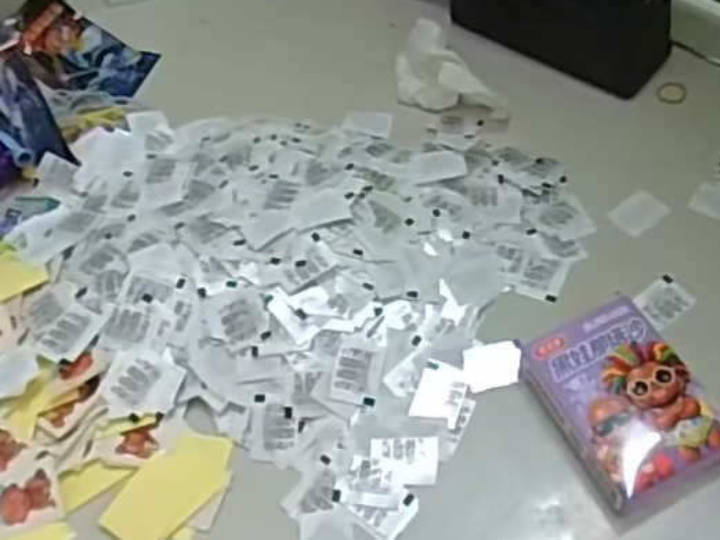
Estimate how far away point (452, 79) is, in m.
0.55
